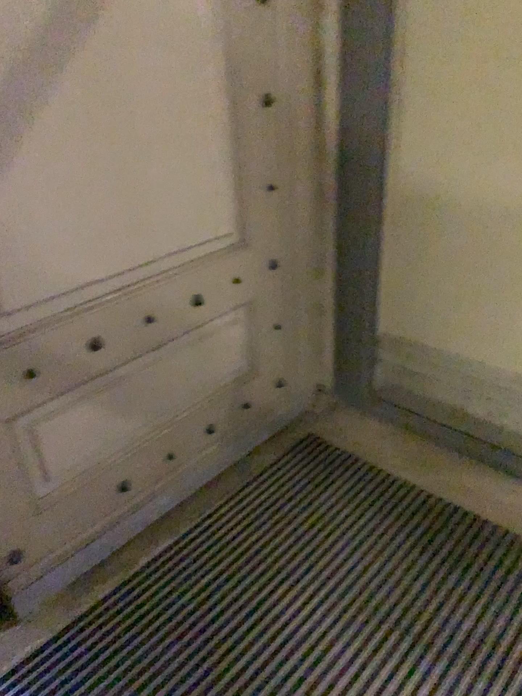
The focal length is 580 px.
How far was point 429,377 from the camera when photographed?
2.40 meters

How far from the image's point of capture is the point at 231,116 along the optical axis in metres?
1.70

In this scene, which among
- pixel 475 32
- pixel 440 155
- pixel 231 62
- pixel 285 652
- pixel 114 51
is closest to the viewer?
pixel 114 51

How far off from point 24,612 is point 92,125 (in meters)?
1.32

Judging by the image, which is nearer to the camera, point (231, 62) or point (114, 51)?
point (114, 51)

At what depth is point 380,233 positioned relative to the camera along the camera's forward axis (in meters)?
2.32

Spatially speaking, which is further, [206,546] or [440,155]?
[440,155]

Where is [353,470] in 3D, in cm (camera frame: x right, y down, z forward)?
(34, 47, 210)

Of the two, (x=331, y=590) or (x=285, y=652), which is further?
(x=331, y=590)

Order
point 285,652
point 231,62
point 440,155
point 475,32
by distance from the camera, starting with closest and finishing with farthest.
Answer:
point 285,652, point 231,62, point 475,32, point 440,155

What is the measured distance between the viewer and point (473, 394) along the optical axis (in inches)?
89.6

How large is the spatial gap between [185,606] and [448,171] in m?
1.67

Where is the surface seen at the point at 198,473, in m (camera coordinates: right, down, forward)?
(-0.22, 0.47, 2.03)

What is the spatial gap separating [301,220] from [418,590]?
1227 millimetres

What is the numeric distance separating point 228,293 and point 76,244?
590 mm

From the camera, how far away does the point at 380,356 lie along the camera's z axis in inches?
99.6

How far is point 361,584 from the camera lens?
1667 mm

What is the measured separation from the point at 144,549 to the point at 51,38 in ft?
4.72

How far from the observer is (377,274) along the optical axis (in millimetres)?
2400

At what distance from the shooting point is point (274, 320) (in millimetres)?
2105

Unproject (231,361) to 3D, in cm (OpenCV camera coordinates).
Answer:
(-10, 7, 203)

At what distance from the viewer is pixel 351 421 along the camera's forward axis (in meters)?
2.36

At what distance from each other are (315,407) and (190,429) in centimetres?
64
